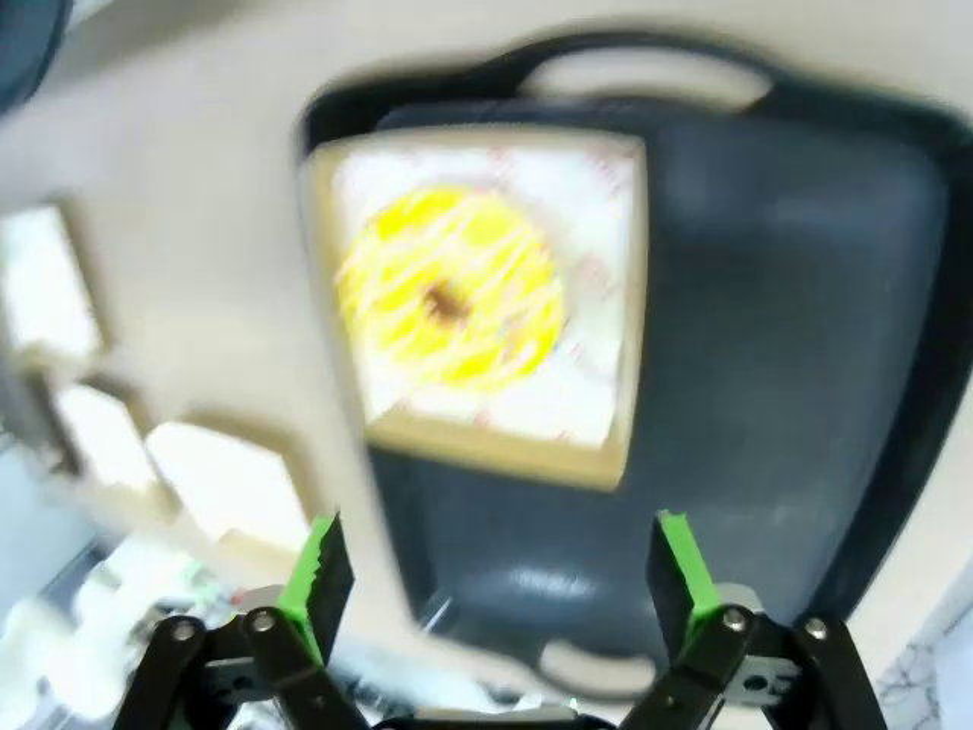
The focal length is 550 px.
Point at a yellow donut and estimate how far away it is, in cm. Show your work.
Location: (447, 280)
Edges: (366, 223), (548, 352)
Size in pixels = sqrt((548 - 366)^2 + (352 - 223)^2) = 223 px
Actual size ≈ 8.9 cm
Distance from the camera = focal length * actual size / size in pixels = 550 * 8.9 / 223 = 22.0 cm
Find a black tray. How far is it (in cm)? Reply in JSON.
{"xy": [809, 326], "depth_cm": 20.3}
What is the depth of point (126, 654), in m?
0.689
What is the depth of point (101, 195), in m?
0.296
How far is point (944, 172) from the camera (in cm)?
14.8
